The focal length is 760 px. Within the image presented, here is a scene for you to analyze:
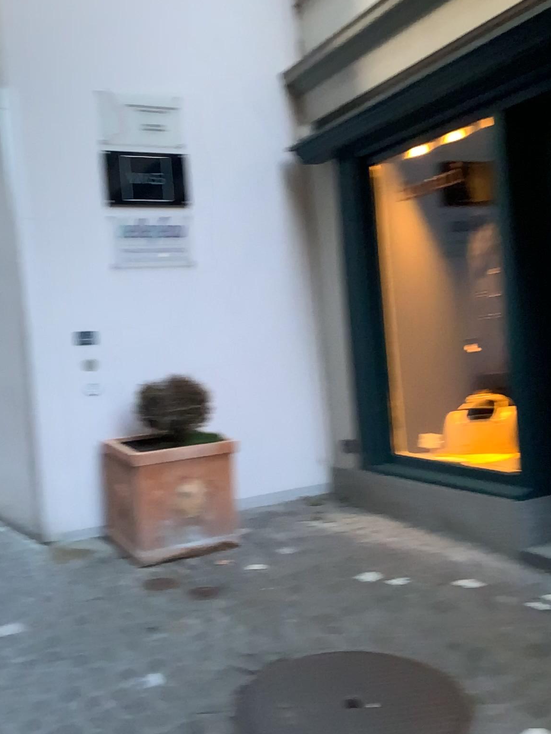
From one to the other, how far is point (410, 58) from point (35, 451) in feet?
9.27

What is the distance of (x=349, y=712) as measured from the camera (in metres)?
2.33

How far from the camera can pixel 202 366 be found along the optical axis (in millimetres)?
4535

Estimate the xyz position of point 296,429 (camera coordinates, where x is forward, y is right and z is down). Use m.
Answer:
(4.75, 0.13, 0.39)

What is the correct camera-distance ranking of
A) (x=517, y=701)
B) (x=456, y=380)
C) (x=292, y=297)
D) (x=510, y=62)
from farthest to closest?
(x=292, y=297) → (x=456, y=380) → (x=510, y=62) → (x=517, y=701)

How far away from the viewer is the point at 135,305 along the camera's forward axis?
172 inches

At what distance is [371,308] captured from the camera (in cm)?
458

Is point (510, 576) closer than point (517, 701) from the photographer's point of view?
No

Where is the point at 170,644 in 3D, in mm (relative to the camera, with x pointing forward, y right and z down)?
(2844, -389, 1032)

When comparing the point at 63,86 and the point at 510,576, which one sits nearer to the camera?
the point at 510,576

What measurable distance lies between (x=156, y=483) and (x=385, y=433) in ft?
4.91

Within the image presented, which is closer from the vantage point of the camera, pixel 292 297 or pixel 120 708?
pixel 120 708

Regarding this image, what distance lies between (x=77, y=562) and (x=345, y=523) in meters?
1.44

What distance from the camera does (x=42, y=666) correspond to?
2710mm

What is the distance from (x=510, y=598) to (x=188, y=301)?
2.42 meters

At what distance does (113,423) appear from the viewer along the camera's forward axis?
4328mm

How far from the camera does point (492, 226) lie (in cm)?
358

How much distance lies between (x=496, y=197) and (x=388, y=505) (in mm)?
1746

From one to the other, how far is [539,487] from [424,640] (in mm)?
1219

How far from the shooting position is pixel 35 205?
4.14 meters

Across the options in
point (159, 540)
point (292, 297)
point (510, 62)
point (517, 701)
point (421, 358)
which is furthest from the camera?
point (292, 297)

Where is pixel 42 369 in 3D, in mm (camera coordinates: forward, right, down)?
(4164, -1287, 13)

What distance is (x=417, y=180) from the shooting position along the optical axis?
4.76 metres
